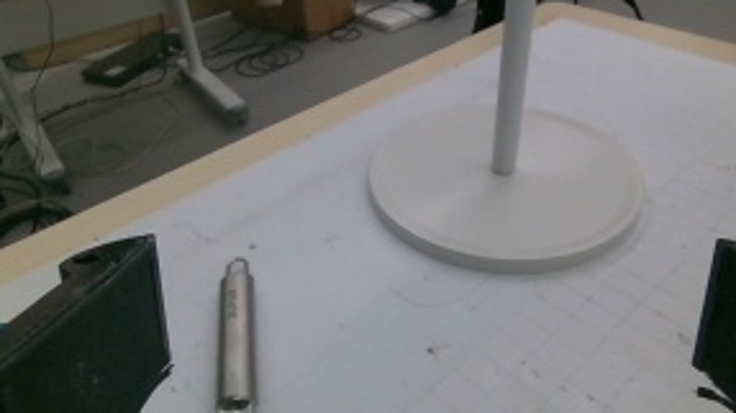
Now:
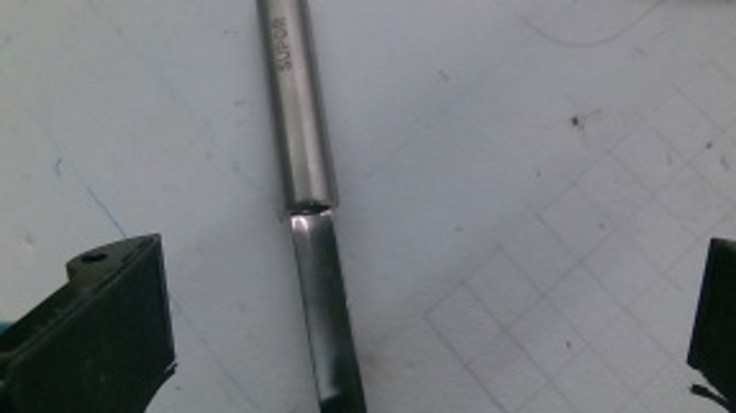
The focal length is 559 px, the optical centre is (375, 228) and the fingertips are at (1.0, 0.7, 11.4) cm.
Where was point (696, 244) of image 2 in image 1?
out of view
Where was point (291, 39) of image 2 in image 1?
[238, 301]
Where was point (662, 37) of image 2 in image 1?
[486, 300]
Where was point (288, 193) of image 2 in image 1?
[220, 393]
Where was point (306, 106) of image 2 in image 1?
[243, 338]
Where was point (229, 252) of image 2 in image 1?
out of view
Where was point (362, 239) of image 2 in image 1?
out of view
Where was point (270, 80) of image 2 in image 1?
[220, 325]
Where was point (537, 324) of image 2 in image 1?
out of view
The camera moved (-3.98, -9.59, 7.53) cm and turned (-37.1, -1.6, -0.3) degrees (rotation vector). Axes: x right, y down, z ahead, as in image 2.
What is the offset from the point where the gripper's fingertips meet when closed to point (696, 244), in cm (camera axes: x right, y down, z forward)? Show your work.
In image 1: out of view, so can't triangulate
Depth ≈ 21.3 cm
Right of the camera = (x − centre x) × depth / focal length = (696 − 375) × 21.3 / 559 = 12.2 cm
Down from the camera = (y − centre y) × depth / focal length = (244 − 228) × 21.3 / 559 = 0.6 cm
From the fingertips = (right, down, depth) − fingertips = (12.2, 0.6, 21.3) − (1.0, 0.7, 11.4) = (11.2, -0.1, 9.9) cm
Between the fingers? no
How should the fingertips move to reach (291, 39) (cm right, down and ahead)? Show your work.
In image 1: (238, 301)
Lens distortion: small
With the camera's turn undone = (238, 301) rotated by (37.1, 1.6, 0.3) degrees = (238, -90)
Parallax in y = -90 − 39 = -129 px
Pixels from centre = -90 − 228 = -318 px
Depth = (focal length × move down − pixels from centre × move ahead) / parallax = (559 × (-9.59) − (-318) × 7.53) / (-129) = (-5360.81 − (-2394.54)) / (-129) = -2966.27 / (-129) = 23.0 cm
Right of the camera = (x − centre x) × depth / focal length = (291 − 375) × 23.0 / 559 = -3.5 cm
Down from the camera = (y − centre y) × depth / focal length = (39 − 228) × 23.0 / 559 = -7.8 cm
From the fingertips = (right, down, depth) − fingertips = (-3.5, -7.8, 23.0) − (1.0, 0.7, 11.4) = (-4.5, -8.5, 11.6) cm
Between the fingers? no
